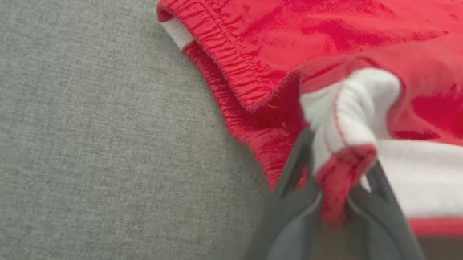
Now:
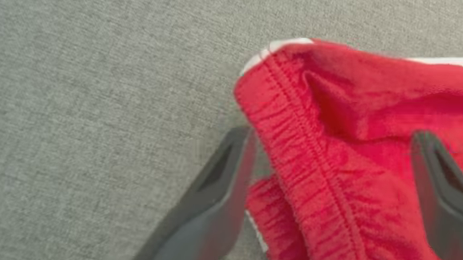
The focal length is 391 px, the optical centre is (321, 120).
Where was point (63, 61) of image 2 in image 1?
out of view
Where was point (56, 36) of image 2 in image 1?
out of view
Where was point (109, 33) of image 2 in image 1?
out of view
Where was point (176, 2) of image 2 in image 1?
out of view
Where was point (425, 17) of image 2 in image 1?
out of view
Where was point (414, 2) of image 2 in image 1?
out of view
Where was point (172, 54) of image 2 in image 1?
out of view
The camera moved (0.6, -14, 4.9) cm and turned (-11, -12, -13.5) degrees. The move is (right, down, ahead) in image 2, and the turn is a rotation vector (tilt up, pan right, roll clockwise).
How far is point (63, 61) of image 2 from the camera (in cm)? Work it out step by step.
Match in image 1: out of view, so can't triangulate
Depth ≈ 15.2 cm
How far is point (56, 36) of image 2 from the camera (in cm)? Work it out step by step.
Match in image 1: out of view, so can't triangulate
Depth ≈ 15.5 cm
